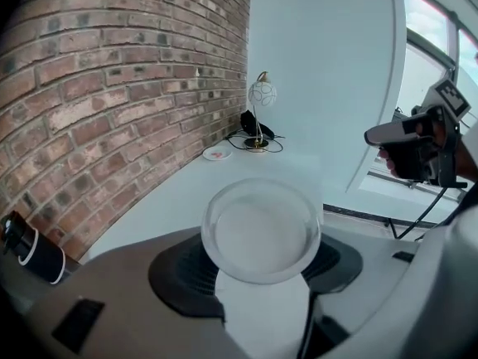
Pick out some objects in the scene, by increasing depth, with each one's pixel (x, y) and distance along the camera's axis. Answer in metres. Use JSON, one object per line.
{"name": "table lamp", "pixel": [262, 93], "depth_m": 0.489}
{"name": "small white plate", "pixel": [217, 152], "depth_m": 0.639}

